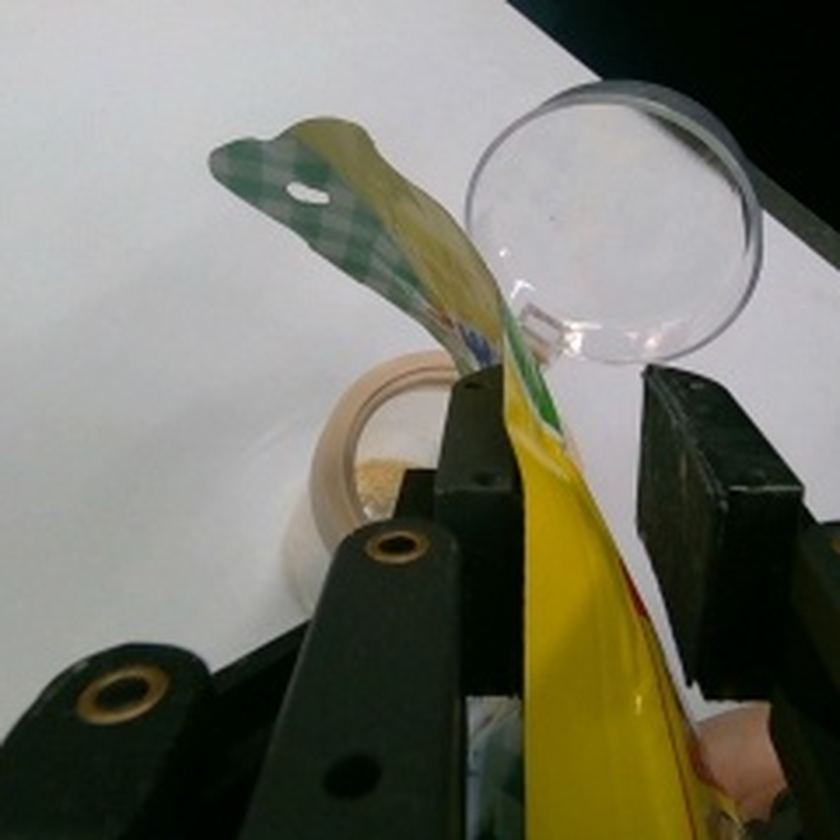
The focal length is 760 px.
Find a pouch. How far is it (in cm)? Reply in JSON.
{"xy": [561, 596], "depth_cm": 7.7}
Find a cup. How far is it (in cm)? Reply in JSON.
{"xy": [614, 218], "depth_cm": 20.3}
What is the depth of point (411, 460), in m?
0.314
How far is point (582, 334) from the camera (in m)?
0.223
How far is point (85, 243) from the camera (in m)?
0.305
